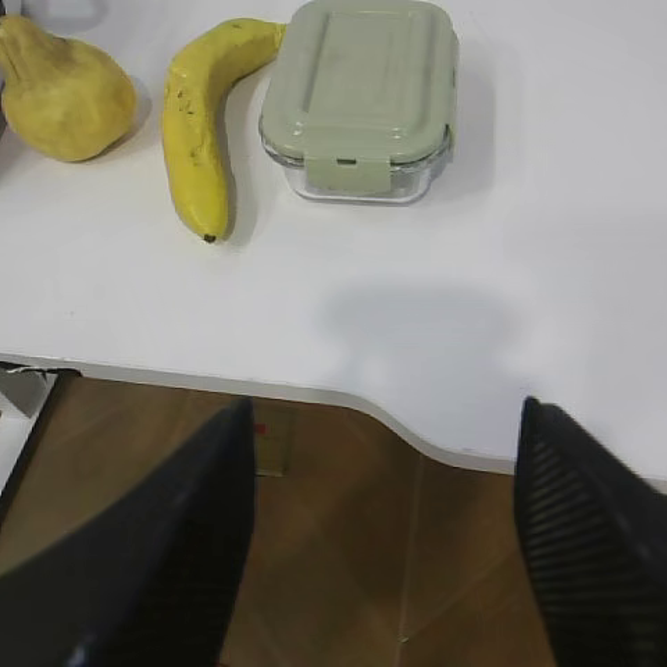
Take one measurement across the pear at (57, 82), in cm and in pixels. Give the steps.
Physical span: about 6.8 cm
Edge pixels: (31, 146), (76, 40)
Span in the image = sqrt((76 - 31)^2 + (146 - 40)^2) = 115 px
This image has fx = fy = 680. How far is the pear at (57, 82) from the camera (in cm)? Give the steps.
Distance from the camera = focal length * physical span / span in the image = 680 * 6.8 / 115 = 40.2 cm
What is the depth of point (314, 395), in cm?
34.6
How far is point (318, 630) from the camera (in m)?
1.052
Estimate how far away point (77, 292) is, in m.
0.377
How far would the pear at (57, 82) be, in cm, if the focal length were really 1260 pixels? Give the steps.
Distance from the camera = focal length * physical span / span in the image = 1260 * 6.8 / 115 = 74.5 cm
